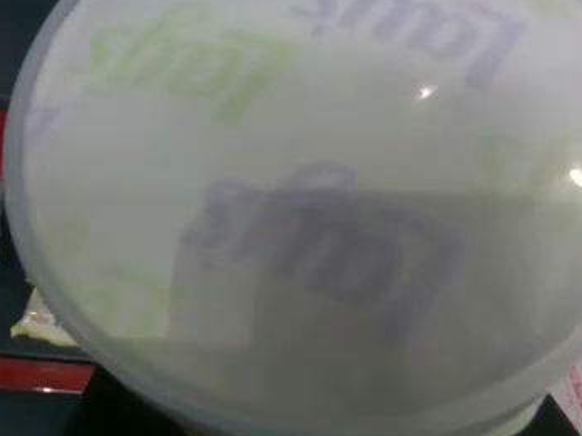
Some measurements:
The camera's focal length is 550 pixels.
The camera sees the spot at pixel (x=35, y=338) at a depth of 62.8 centimeters.
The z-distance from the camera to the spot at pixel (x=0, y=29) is 33.1 centimeters.
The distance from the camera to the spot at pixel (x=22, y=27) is 33.6 centimeters.
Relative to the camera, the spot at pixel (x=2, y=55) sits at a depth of 31.7 centimeters.
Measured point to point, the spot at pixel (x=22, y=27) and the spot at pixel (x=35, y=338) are 41.8 centimeters apart.
